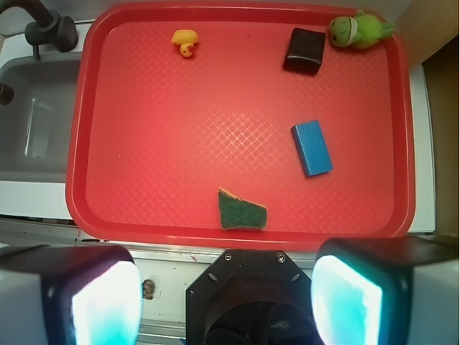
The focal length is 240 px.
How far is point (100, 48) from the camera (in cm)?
31.5
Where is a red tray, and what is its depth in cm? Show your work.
Position in the image: (180, 144)
Opposite edges: (73, 120), (412, 131)
Size in pixels = √((412 - 73)² + (131 - 120)²) = 339 px
Real size ≈ 43.2 cm
Depth = focal length · real size / size in pixels = 240 · 43.2 / 339 = 30.6 cm
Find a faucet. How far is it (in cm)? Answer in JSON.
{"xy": [42, 25], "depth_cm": 28.2}
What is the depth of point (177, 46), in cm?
31.4
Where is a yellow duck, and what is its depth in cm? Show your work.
Position in the image: (186, 42)
Opposite edges: (172, 36), (194, 46)
Size in pixels = √((194 - 172)² + (46 - 36)²) = 24 px
Real size ≈ 3.0 cm
Depth = focal length · real size / size in pixels = 240 · 3.0 / 24 = 30.0 cm
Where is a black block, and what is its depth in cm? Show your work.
Position in the image: (303, 51)
Opposite edges: (301, 72), (309, 30)
Size in pixels = √((309 - 301)² + (72 - 30)²) = 43 px
Real size ≈ 5.3 cm
Depth = focal length · real size / size in pixels = 240 · 5.3 / 43 = 29.6 cm
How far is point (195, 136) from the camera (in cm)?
30.2
